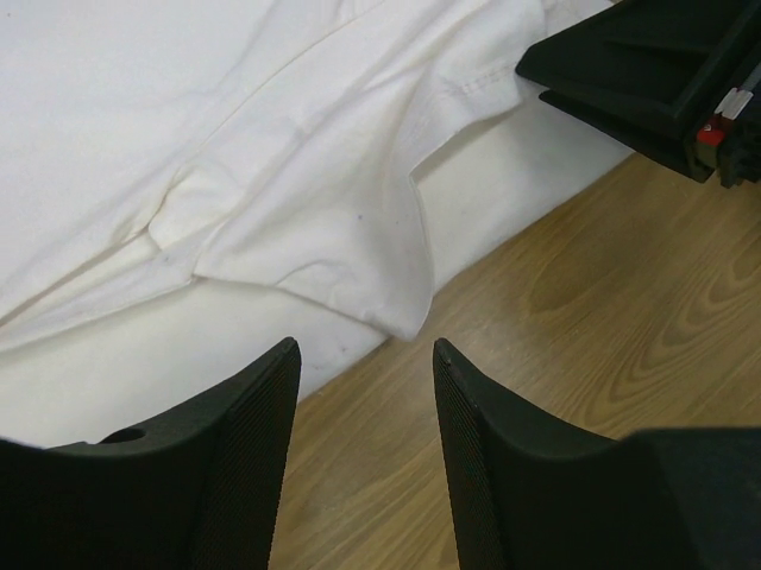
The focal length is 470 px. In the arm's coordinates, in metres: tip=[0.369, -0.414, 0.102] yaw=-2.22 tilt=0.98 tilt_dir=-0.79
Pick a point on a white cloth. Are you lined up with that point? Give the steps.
White cloth: at (101, 377)
Where the gripper would land, going straight down: (340, 345)
Error right in the picture ≈ -0.104 m
Error up in the picture ≈ -0.012 m
Picture right, in the arm's axes = (cos(yaw), sin(yaw)) = (cos(-2.22), sin(-2.22)) = (-0.605, -0.797)
Picture up, in the arm's axes = (-sin(yaw), cos(yaw)) = (0.797, -0.605)
Move = error right · picture right + error up · picture up = -0.104 · (-0.605, -0.797) + (-0.012) · (0.797, -0.605) = (0.053, 0.090) m
Goal = tip + move = (0.369, -0.414) + (0.053, 0.090) = (0.422, -0.324) m
Distance to move = √(0.053² + 0.090²) = 0.104 m
Lined up (within 0.02 m)? 0.104 ≥ 0.02, so no
